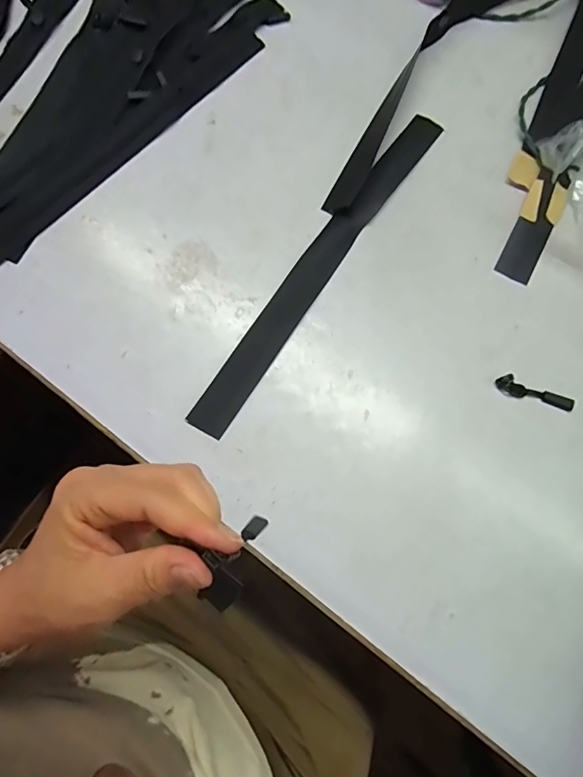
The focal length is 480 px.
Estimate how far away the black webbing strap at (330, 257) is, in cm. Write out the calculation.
Edges: (425, 119), (201, 430)
Real size ~ 33.0 cm
Size in pixels = sqrt((425 - 201)**2 + (430 - 119)**2) = 383 px
Distance = focal length * real size / size in pixels = 480 * 33.0 / 383 = 41.4 cm
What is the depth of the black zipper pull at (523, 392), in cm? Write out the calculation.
Edges: (495, 380), (571, 411)
Real size ~ 6.6 cm
Size in pixels = sqrt((571 - 495)**2 + (411 - 380)**2) = 82 px
Distance = focal length * real size / size in pixels = 480 * 6.6 / 82 = 38.6 cm
